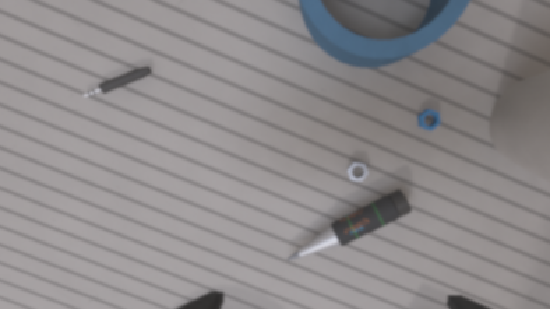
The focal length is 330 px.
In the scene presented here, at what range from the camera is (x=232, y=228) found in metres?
0.25

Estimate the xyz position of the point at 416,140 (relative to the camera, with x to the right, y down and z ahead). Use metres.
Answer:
(0.101, -0.010, 0.220)

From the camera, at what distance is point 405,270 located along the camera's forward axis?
0.23m

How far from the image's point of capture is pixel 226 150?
240mm

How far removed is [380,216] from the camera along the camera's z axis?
21.3 cm

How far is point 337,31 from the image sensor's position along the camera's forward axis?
17.2 cm

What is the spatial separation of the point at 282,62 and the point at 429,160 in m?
0.12

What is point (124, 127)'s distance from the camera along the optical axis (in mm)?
247

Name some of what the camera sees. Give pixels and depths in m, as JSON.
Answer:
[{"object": "plug", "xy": [120, 81], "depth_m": 0.235}, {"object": "marker", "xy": [358, 224], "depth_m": 0.217}, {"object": "nut", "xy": [360, 176], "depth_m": 0.224}]

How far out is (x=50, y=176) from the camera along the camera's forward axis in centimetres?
26.1

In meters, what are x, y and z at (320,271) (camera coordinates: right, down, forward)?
(0.037, 0.091, 0.244)

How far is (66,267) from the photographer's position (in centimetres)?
27.2

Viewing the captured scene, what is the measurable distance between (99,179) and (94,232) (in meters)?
0.04
